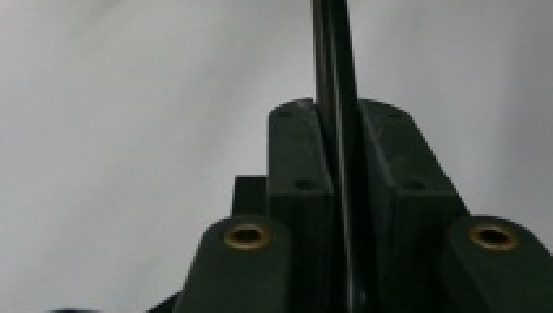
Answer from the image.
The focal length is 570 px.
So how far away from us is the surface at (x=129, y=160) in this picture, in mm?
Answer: 209mm
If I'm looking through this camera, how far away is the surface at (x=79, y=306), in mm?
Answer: 169mm
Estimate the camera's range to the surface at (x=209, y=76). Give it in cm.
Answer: 24.2cm
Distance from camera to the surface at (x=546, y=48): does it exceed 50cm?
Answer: no
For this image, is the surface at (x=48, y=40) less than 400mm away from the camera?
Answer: yes
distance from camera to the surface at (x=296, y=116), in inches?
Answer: 4.3in
